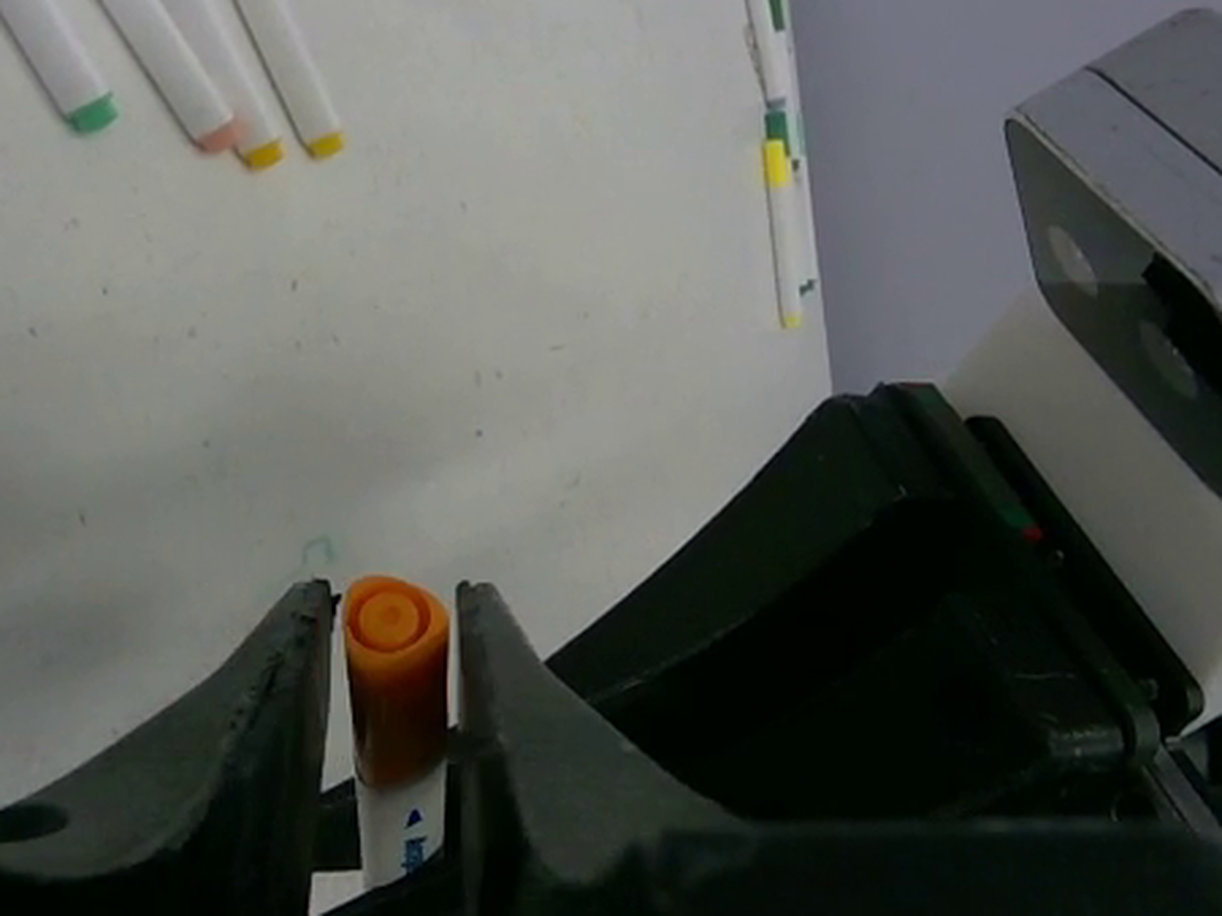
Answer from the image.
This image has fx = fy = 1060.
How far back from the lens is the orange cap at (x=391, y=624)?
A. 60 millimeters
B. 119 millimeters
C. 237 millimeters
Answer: B.
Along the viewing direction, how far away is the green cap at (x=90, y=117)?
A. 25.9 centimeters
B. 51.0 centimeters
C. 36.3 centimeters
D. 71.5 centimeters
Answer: A.
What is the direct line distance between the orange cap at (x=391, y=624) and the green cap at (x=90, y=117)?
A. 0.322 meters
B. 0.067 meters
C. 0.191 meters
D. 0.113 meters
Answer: C.
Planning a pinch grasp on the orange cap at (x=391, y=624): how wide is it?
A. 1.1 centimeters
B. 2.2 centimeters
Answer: A.
